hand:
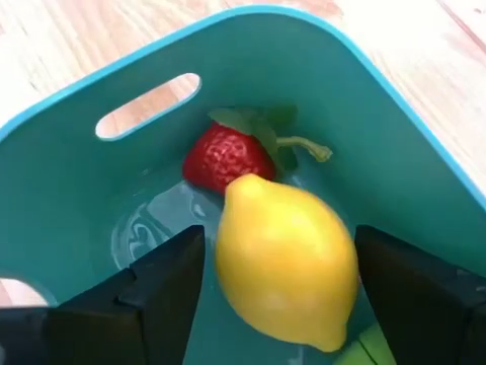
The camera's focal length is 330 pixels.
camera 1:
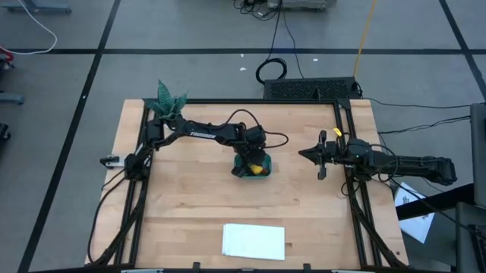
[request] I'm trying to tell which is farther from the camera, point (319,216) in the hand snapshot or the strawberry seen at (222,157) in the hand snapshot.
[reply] The strawberry seen at (222,157) in the hand snapshot.
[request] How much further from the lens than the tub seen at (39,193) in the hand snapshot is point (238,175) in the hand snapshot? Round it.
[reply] Approx. 1 in.
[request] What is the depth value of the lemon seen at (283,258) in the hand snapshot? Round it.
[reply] Approx. 4 in.
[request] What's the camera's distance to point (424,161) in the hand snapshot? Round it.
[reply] Approx. 3 in.
